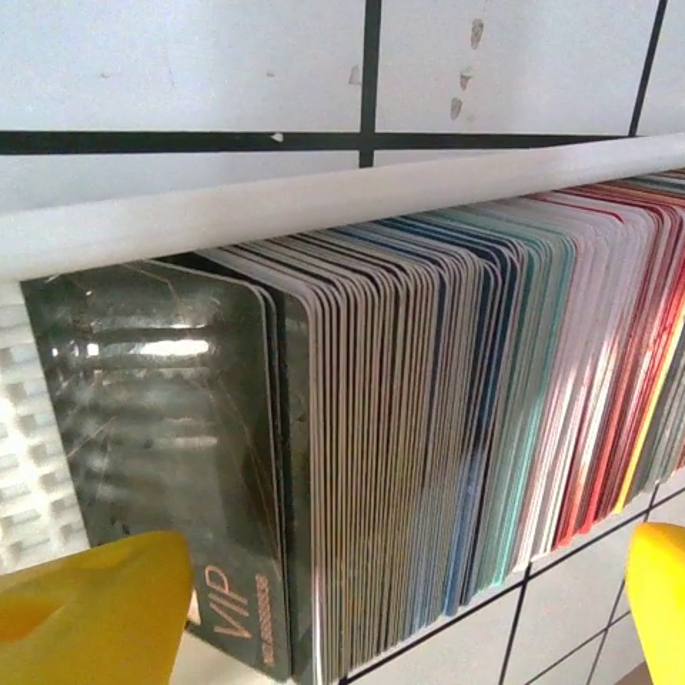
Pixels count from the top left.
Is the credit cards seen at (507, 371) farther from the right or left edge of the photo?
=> left
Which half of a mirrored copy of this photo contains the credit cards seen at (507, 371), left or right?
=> left
